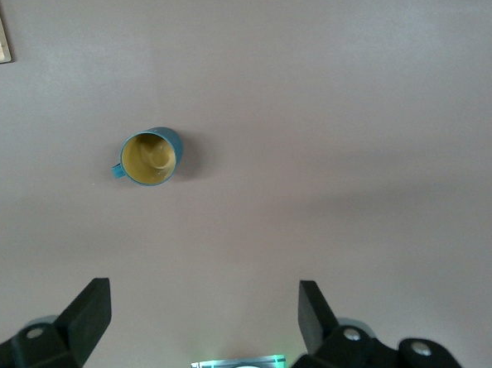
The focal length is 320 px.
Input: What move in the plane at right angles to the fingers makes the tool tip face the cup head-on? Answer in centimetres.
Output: 12.2 to the left, then 4.4 up
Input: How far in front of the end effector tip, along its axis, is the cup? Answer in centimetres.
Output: 40.1
